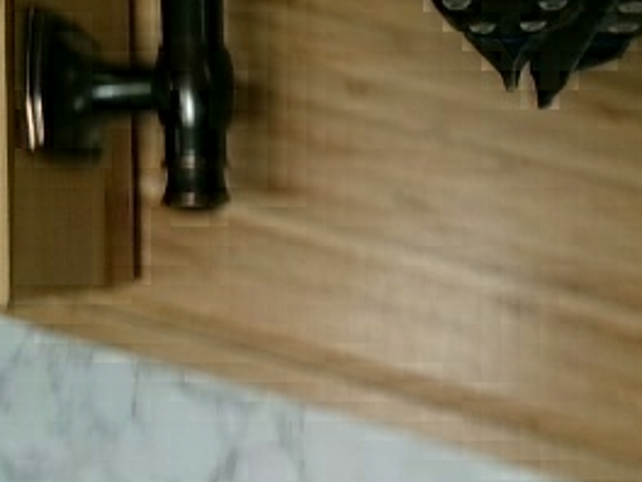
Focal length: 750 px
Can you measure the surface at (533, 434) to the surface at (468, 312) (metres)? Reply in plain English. Measured point to point, the surface at (533, 434) and the surface at (468, 312) are 0.059 m apart.
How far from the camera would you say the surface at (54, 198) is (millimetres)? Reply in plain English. The z-distance from the camera to the surface at (54, 198) is 281 mm.
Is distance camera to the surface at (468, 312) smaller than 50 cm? yes
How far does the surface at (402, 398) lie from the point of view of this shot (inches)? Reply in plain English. The camera sees the surface at (402, 398) at a depth of 13.1 in.
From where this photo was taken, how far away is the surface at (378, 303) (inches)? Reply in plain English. Seen from the camera, the surface at (378, 303) lies at a depth of 13.1 in.
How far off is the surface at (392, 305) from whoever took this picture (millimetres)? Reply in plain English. Looking through the camera, the surface at (392, 305) is about 333 mm away.
